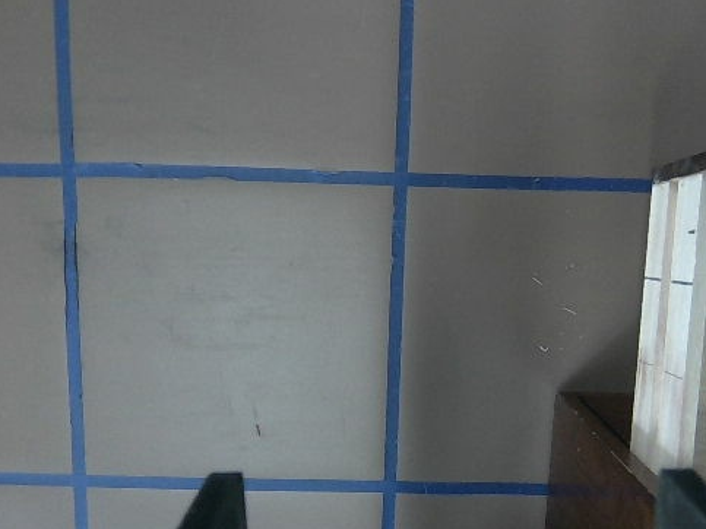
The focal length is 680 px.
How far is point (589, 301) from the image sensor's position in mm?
498

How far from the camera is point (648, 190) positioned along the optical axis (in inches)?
19.22

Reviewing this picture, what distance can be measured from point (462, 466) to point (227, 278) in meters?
0.229

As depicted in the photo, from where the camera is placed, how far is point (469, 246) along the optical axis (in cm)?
49.7

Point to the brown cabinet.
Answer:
(610, 525)

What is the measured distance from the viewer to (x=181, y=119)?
49.6 centimetres

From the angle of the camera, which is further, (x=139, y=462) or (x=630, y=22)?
(x=139, y=462)

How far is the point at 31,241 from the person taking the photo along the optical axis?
503 millimetres

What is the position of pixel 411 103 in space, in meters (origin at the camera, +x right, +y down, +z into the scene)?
(0.042, -0.116, 0.487)

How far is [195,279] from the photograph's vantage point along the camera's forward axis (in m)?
0.511

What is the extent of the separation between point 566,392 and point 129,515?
0.345 m

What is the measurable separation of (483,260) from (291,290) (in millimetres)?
144

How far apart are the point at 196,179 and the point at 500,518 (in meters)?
0.343

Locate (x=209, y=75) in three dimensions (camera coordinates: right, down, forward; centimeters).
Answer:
(-10.2, -13.5, 49.6)

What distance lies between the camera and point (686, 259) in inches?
14.09

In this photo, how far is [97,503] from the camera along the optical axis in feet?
1.705
